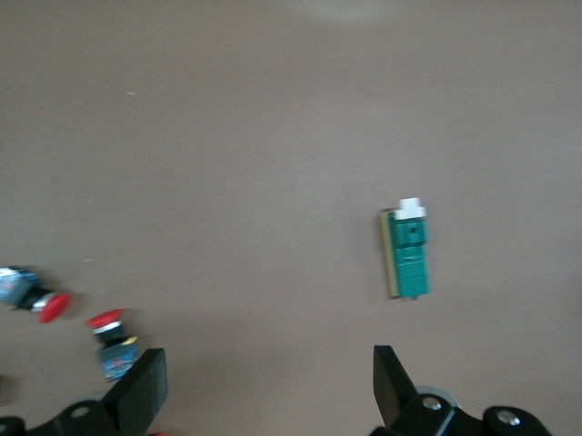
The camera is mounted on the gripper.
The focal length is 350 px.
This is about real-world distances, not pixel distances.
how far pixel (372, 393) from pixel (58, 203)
Around 488 mm.
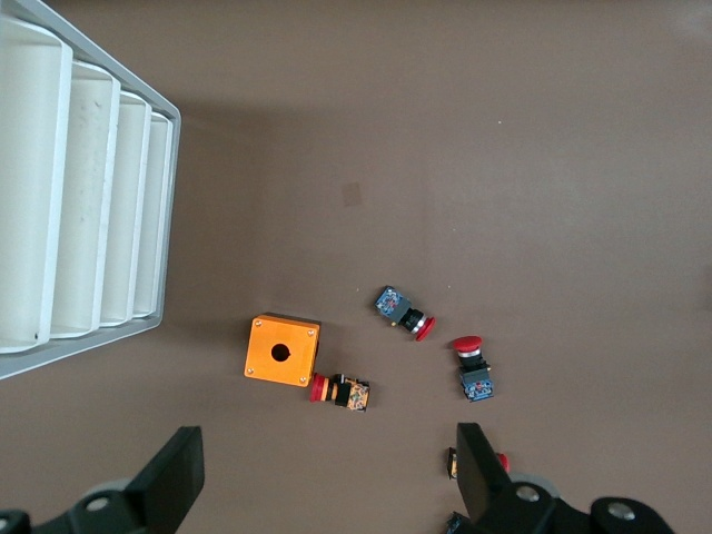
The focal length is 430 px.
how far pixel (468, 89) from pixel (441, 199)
Around 147 mm.
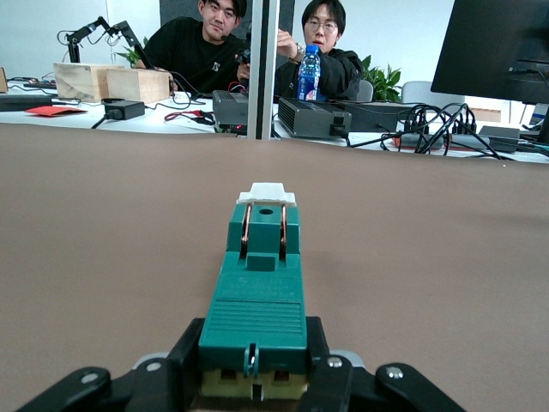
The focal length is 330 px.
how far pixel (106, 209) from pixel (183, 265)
Around 119 mm.
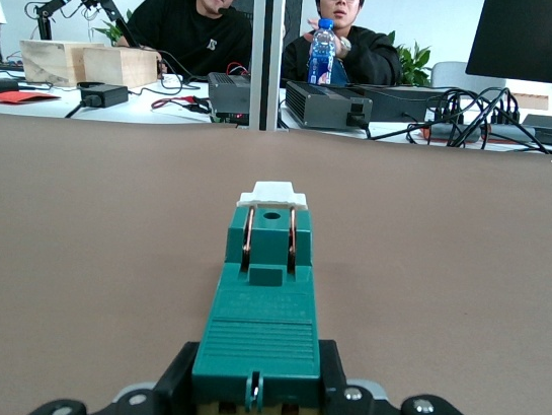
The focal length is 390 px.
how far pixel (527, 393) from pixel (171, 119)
Around 615 mm.
